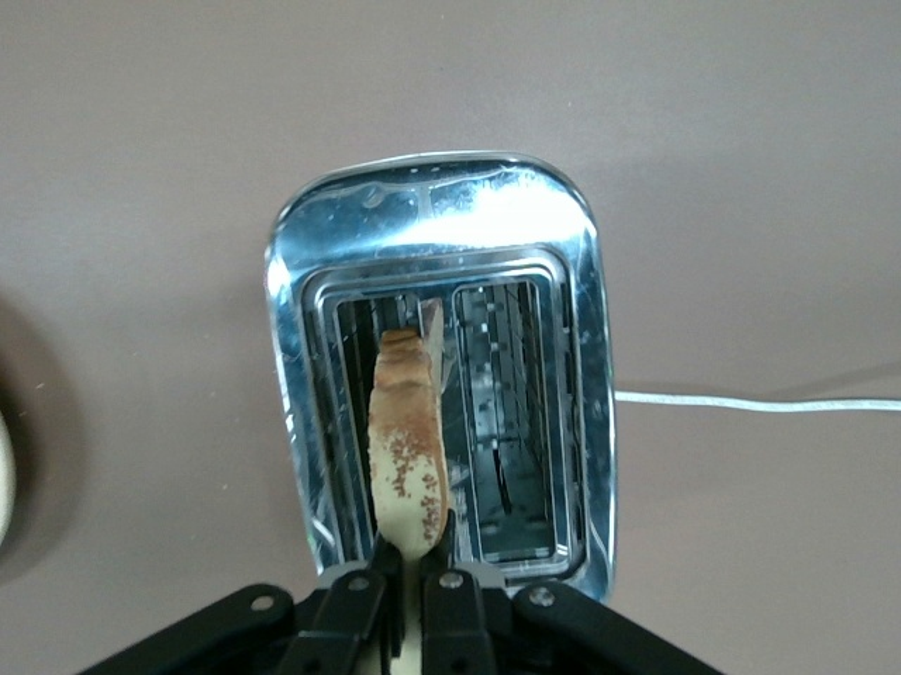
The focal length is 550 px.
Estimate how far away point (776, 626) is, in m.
0.483
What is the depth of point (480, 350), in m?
0.328
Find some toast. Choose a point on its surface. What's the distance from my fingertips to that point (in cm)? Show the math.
Where the fingertips would meet: at (417, 537), depth ~ 16.4 cm
Toast: at (407, 453), depth ~ 14.0 cm
Forward = object depth - fingertip depth = 14.0 - 16.4 = -2.4 cm
Right of the fingertips ~ -0.1 cm
Down from the fingertips ~ -3.0 cm
Distance = sqrt(forward**2 + right**2 + down**2) = sqrt((-2.4)**2 + (-0.1)**2 + (-3.0)**2) = 3.8 cm
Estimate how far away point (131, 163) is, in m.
0.396
